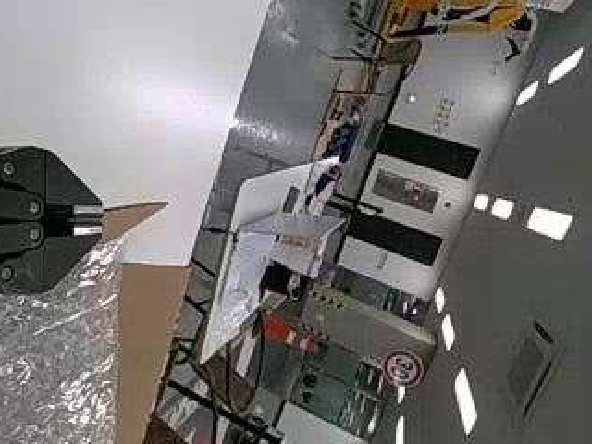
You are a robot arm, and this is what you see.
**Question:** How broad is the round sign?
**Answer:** 0.43 metres

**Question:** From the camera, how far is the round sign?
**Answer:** 4.64 metres

